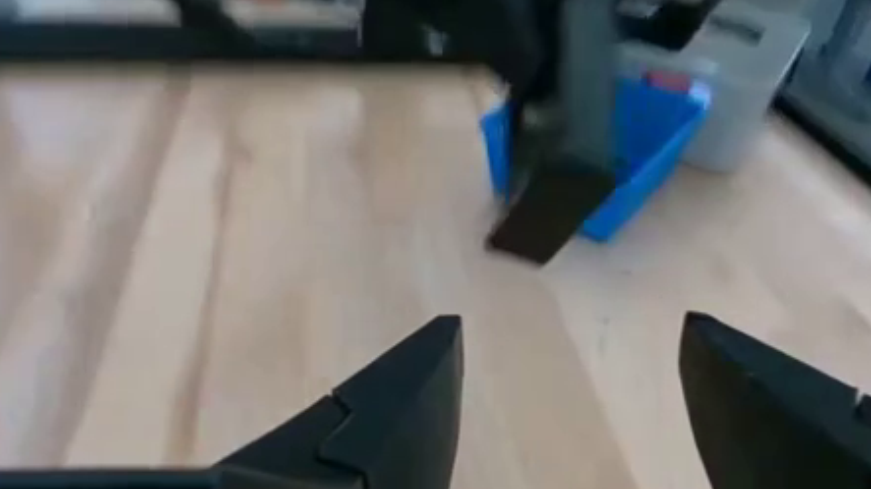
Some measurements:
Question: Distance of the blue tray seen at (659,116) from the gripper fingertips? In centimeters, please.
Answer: 41.3 cm away.

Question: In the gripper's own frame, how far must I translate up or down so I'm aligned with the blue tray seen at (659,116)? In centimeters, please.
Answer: You'd move 3.5 cm down.

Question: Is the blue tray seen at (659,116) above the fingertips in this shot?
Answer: Yes.

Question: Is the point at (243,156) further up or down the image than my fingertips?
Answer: In the image, the point at (243,156) appears further up.

